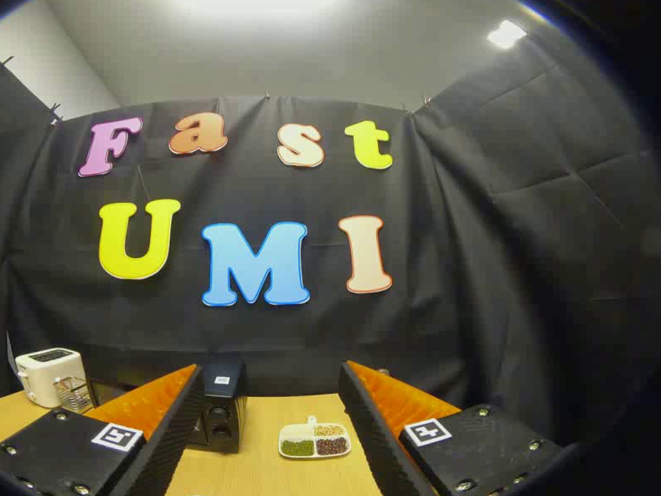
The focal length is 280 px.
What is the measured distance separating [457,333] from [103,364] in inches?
51.51

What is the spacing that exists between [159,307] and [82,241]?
0.433 m

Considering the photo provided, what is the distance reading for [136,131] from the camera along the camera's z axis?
82.2 cm

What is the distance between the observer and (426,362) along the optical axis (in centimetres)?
85.3

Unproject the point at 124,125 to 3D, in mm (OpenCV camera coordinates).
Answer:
(-853, -642, 807)

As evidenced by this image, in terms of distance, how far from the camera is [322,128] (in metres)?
1.051

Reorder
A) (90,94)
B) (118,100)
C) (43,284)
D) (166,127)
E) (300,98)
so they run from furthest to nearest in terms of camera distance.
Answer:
1. (118,100)
2. (90,94)
3. (300,98)
4. (166,127)
5. (43,284)

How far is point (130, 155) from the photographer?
79.7cm

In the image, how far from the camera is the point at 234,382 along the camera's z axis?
1.503 ft

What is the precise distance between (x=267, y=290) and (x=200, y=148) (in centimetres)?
65.8

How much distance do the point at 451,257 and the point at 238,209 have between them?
2.650ft

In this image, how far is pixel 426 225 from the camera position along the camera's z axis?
1.010 metres

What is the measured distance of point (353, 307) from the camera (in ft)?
2.821

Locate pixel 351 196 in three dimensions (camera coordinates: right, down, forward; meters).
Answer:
(0.082, -0.212, 0.976)

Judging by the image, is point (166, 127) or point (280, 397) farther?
point (166, 127)

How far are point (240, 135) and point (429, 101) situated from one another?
3.072 feet

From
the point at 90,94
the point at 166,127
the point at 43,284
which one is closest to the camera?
the point at 43,284

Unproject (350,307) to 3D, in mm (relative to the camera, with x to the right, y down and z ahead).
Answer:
(71, 218, 858)

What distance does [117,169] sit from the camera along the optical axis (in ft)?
2.518

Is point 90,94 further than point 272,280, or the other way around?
point 90,94

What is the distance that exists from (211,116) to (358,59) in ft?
5.727

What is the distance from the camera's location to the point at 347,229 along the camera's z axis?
92.7 cm

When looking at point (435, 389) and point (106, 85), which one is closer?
point (435, 389)
